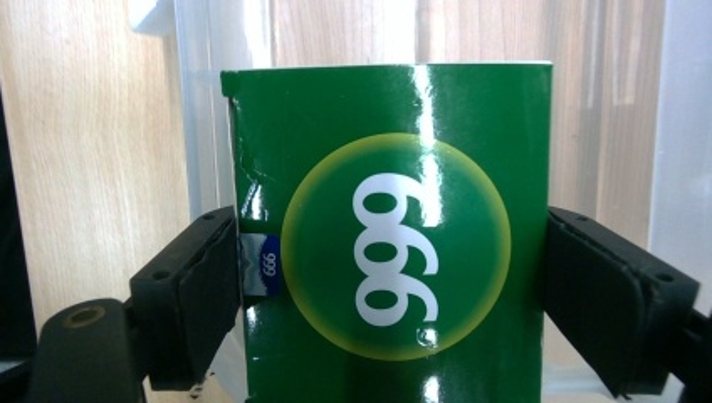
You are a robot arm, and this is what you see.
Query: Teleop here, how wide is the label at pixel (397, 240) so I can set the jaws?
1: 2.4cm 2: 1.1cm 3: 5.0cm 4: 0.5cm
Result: 3
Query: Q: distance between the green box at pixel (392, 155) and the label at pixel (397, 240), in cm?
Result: 1.9cm
